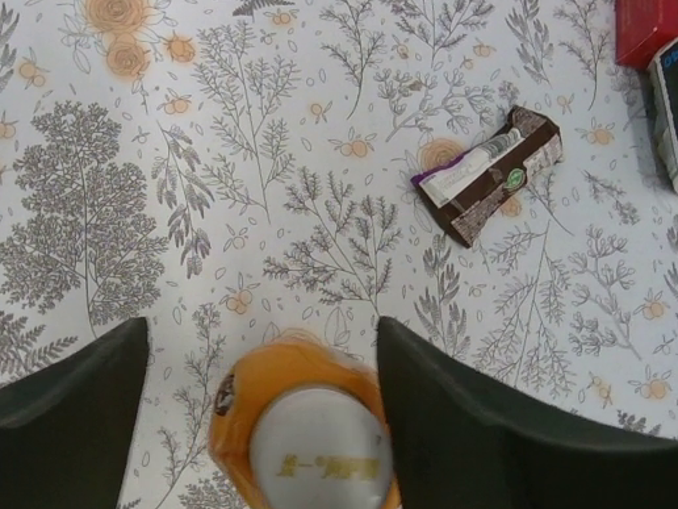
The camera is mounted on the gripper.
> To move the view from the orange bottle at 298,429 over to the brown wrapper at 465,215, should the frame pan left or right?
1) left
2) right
2
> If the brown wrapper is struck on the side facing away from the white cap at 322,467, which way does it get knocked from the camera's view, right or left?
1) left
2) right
1
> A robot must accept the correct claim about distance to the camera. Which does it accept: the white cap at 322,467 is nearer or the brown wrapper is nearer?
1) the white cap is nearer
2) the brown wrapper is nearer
1
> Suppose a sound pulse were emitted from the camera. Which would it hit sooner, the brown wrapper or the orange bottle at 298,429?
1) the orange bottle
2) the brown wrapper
1
